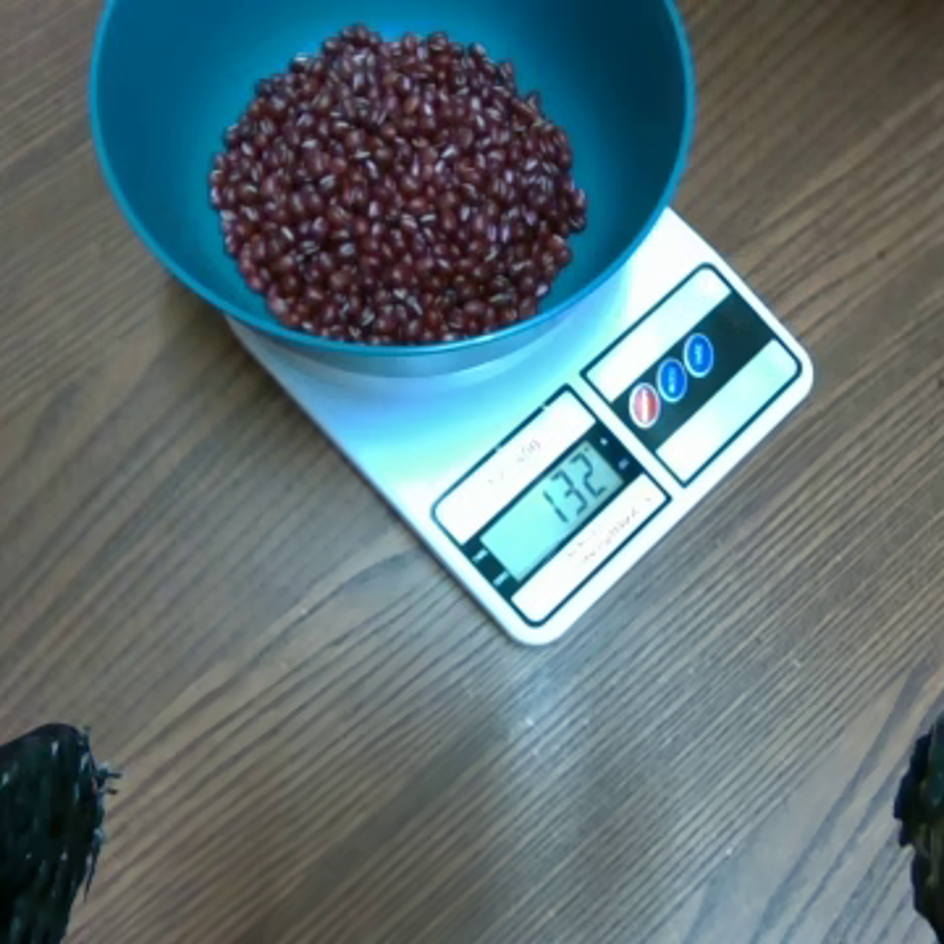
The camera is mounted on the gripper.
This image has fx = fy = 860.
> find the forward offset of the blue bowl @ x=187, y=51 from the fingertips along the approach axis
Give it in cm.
Estimated 22.6 cm.
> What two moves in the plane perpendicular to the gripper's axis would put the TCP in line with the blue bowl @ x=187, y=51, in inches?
You'd move 4.0 in left and 3.0 in up.
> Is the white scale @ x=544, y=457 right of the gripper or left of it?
Pretty sure it's right.
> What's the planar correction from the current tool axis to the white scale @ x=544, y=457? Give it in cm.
You'd move 1.0 cm right and 5.3 cm down.
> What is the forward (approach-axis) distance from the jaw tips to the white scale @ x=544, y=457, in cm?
Around 19.9 cm forward.
